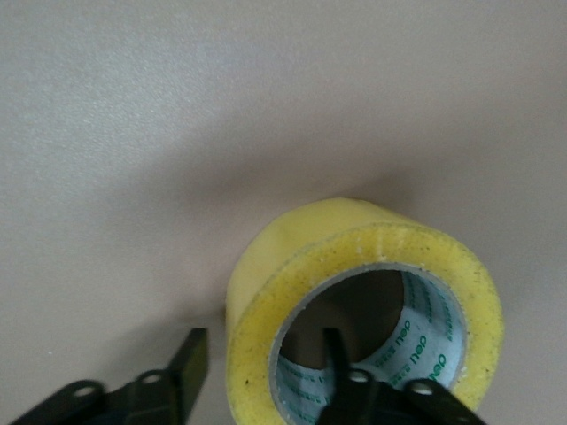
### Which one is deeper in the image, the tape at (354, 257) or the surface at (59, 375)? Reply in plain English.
The surface at (59, 375), I'd say.

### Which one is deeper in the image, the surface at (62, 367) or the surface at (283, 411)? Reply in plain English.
The surface at (62, 367), I'd say.

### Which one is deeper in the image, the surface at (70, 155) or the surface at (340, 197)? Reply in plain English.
The surface at (340, 197), I'd say.

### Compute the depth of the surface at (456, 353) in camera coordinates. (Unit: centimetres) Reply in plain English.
I'd estimate 14.4 cm.

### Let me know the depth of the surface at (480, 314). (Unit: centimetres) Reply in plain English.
Maybe 13.5 cm.

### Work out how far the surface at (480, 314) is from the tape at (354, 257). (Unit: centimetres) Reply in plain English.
Around 6.2 cm.

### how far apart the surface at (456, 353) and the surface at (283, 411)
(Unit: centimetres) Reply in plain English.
7.6 cm or so.

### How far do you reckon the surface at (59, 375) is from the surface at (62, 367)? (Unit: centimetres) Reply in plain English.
Close to 0.4 cm.

